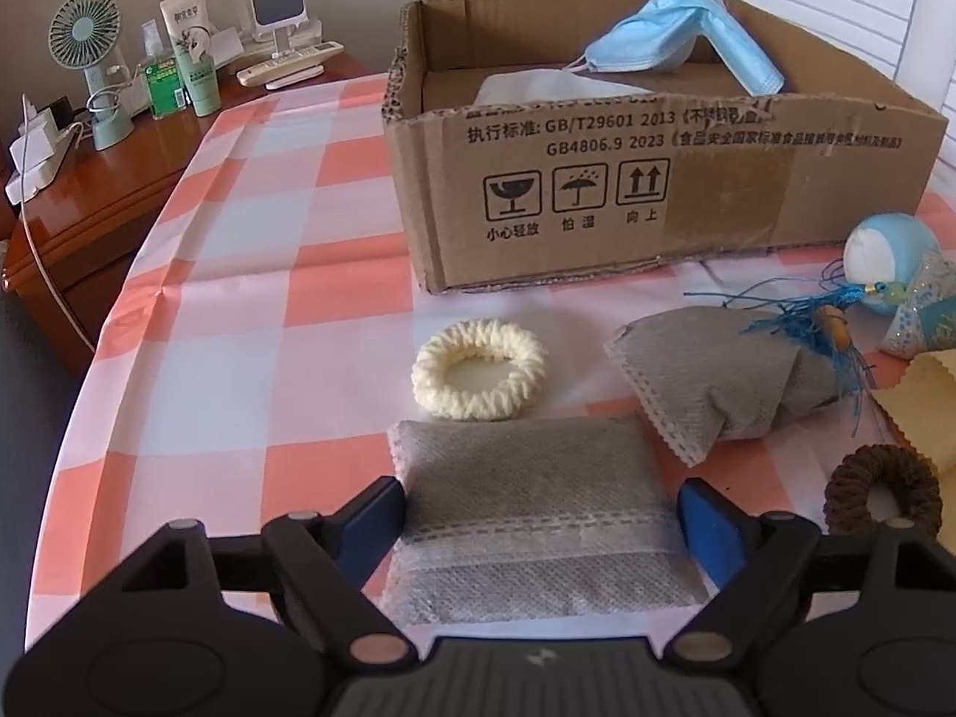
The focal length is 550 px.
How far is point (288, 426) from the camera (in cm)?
17.8
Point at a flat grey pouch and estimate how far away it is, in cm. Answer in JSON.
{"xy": [531, 503], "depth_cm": 13.9}
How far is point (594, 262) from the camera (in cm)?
22.2
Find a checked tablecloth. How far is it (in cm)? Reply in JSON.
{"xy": [266, 319], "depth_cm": 21.0}
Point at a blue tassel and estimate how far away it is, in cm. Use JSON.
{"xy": [811, 323], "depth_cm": 17.1}
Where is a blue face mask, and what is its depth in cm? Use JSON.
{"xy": [684, 42], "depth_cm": 31.0}
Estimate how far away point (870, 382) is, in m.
0.192
